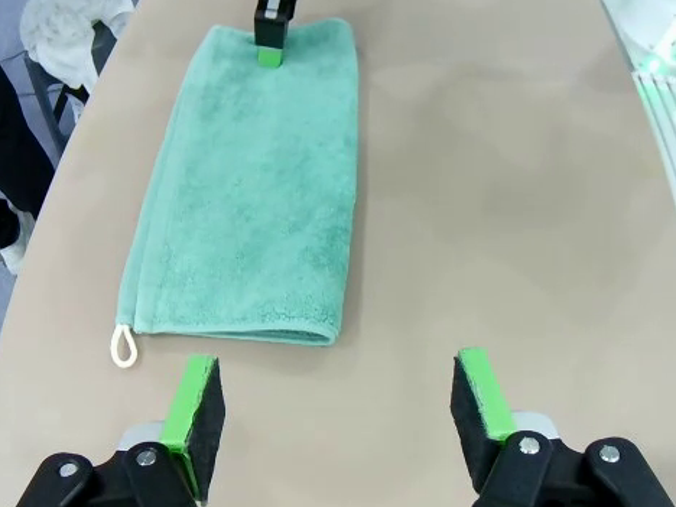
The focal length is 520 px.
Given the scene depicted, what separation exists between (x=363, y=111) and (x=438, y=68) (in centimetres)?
10.1

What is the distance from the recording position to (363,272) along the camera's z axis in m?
0.405

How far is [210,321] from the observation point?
38.2 cm

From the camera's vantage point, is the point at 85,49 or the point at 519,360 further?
the point at 85,49

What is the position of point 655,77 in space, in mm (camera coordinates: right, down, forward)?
(521, -283, 716)

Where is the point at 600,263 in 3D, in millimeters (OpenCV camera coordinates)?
(222, 10, 408)

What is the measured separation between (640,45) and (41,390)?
94.0cm

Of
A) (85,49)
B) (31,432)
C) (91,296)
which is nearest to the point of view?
(31,432)

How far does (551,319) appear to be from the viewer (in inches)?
15.16

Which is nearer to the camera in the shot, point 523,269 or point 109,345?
point 109,345

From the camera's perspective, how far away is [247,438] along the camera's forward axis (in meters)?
0.345

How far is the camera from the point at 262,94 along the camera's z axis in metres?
0.487

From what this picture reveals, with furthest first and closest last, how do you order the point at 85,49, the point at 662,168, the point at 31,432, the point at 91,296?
the point at 85,49, the point at 662,168, the point at 91,296, the point at 31,432

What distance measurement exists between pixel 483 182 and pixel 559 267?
0.100 metres

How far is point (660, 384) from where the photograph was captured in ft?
1.172

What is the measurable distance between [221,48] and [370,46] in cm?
15.9

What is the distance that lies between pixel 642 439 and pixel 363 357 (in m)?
0.228

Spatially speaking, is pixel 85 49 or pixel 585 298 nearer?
pixel 585 298

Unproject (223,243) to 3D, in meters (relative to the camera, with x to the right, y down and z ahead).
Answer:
(-0.092, -0.008, 0.412)

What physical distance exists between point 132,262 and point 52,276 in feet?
0.247

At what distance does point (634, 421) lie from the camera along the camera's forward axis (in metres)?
0.345

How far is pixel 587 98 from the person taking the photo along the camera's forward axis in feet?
1.633

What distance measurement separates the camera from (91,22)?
1.209 m
